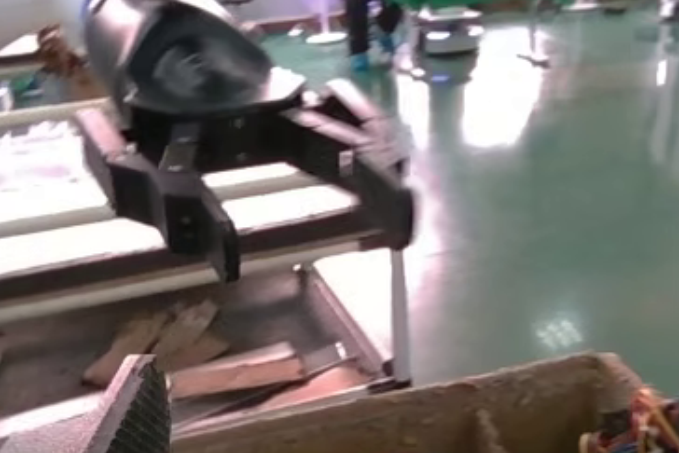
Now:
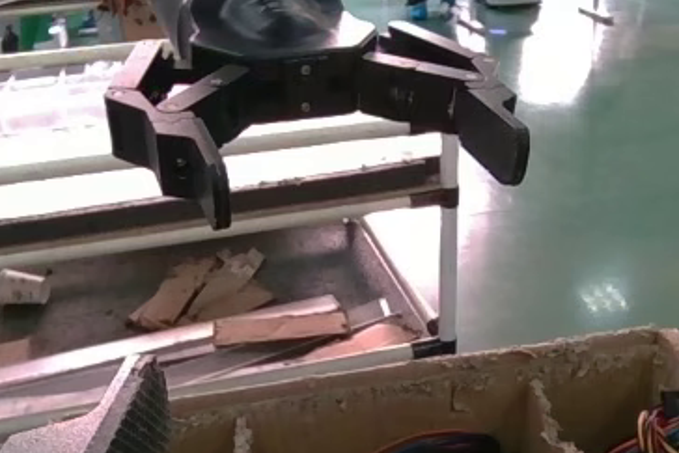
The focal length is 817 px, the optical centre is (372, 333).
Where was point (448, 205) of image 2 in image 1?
[396, 248]
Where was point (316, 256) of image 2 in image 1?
[268, 304]
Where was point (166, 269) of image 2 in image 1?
[119, 325]
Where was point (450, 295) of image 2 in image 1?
[403, 336]
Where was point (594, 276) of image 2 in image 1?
[546, 312]
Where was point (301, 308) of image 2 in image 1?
[256, 357]
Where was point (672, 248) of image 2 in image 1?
[619, 279]
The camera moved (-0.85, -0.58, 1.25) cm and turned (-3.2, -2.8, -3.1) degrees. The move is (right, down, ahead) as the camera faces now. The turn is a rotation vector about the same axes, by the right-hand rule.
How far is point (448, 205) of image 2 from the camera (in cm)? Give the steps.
Same point in image 1: (396, 248)
Lens distortion: small
With the camera's turn undone = (396, 248) rotated by (3.2, 2.8, 3.1) degrees = (442, 204)
Shift in x = 442 − 448 = -6 px, too small to triangulate
Estimated depth ≈ 124.3 cm
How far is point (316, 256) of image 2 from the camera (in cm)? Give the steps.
Same point in image 1: (268, 304)
Lens distortion: small
With the camera's turn undone = (268, 304) rotated by (3.2, 2.8, 3.1) degrees = (311, 254)
Shift in x = 311 − 316 = -5 px, too small to triangulate
Estimated depth ≈ 179.9 cm
